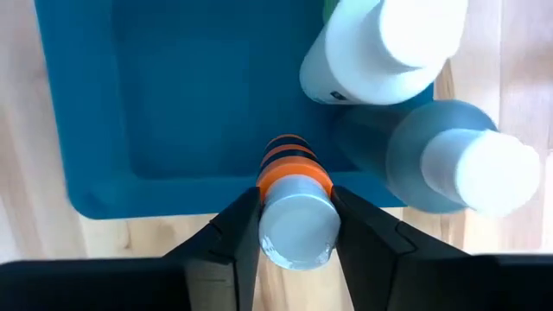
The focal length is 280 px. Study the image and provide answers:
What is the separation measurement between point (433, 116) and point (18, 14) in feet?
1.079

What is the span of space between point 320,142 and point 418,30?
0.555 feet

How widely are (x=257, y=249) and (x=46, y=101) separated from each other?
0.882ft

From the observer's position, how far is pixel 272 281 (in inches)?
10.98

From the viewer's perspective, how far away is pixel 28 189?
0.266 metres

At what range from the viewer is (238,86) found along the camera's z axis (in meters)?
0.247

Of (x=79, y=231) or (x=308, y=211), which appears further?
(x=79, y=231)

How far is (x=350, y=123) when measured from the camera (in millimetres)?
189

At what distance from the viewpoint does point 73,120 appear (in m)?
0.198

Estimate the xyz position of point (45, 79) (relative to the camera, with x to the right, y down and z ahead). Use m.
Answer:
(-0.205, -0.066, 0.249)

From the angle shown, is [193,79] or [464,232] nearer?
[193,79]

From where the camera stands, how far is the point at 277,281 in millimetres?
279

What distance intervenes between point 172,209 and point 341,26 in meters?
0.169

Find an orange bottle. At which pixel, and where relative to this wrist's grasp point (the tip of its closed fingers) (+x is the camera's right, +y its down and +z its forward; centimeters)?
(290, 168), offset (-0.4, -1.3, -0.1)

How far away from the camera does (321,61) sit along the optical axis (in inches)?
4.96

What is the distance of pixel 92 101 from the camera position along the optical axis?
0.218 m

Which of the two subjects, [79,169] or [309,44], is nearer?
[79,169]

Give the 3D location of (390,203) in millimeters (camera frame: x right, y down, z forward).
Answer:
(80, 34, 194)
